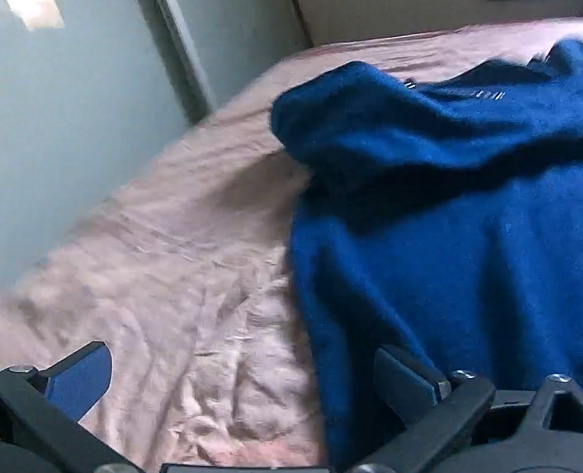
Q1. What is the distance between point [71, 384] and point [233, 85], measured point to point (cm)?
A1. 118.1

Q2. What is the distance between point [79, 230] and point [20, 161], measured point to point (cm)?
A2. 39.9

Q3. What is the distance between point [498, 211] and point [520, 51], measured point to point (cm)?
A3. 44.5

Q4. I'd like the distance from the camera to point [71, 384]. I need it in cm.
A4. 10.7

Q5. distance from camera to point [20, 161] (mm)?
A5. 633

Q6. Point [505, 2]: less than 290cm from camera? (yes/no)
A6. Yes.

